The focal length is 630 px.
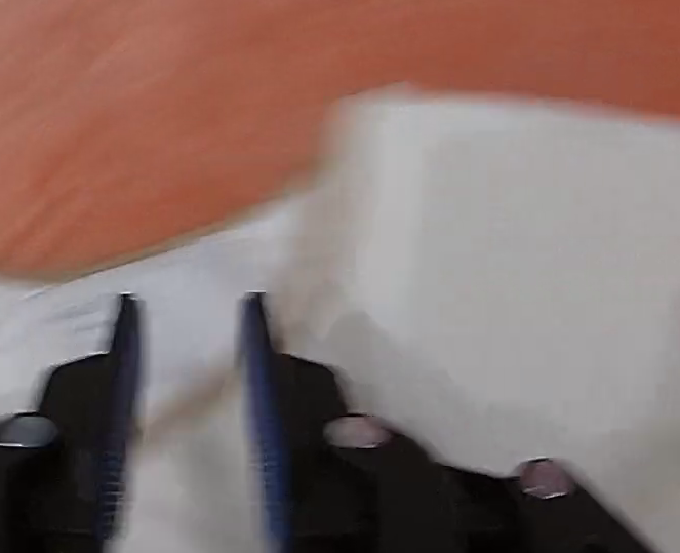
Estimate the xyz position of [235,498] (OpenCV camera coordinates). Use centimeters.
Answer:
(-2.2, 5.2, 14.0)

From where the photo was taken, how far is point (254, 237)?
0.19 metres

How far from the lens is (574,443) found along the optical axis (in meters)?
0.12

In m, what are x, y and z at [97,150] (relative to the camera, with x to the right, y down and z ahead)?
(-0.097, -0.050, 0.238)

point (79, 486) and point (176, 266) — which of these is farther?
point (176, 266)

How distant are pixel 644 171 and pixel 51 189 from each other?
0.696 feet

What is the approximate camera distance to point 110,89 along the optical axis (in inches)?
10.15

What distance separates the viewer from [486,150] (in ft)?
0.51

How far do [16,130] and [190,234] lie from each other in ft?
0.41

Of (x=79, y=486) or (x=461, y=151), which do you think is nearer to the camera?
(x=79, y=486)

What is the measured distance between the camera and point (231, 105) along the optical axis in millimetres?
233

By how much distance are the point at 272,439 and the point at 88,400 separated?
0.03m

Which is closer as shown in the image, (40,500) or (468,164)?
(40,500)

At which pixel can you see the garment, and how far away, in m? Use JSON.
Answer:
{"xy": [653, 302], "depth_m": 0.128}

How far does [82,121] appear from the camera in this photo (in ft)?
0.82

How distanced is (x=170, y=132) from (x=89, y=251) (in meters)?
0.06

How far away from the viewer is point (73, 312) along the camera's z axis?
18.7cm

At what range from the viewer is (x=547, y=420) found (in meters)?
0.12
